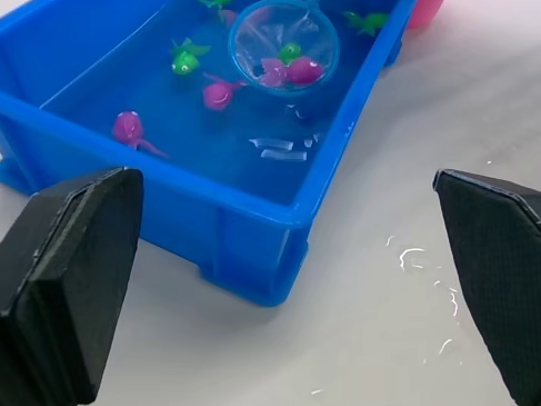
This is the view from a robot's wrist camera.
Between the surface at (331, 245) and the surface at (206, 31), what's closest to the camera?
the surface at (331, 245)
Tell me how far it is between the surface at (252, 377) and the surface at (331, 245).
8.0 cm
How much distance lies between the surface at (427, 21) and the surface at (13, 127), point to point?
33.6 cm
